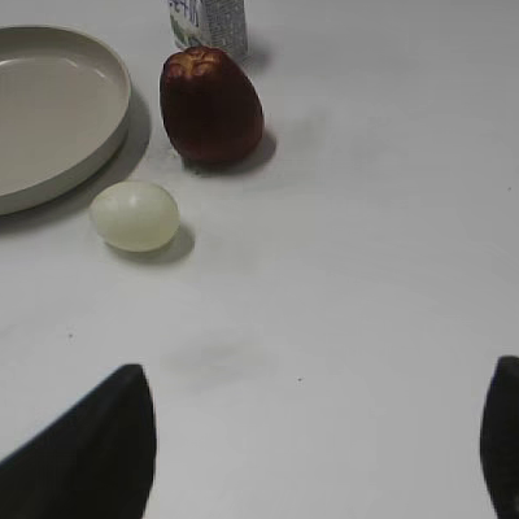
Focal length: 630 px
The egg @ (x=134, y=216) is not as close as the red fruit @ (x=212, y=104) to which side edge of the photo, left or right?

right

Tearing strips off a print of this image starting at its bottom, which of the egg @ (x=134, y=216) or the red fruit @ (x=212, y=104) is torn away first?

the egg

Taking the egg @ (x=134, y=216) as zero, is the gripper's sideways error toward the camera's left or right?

right

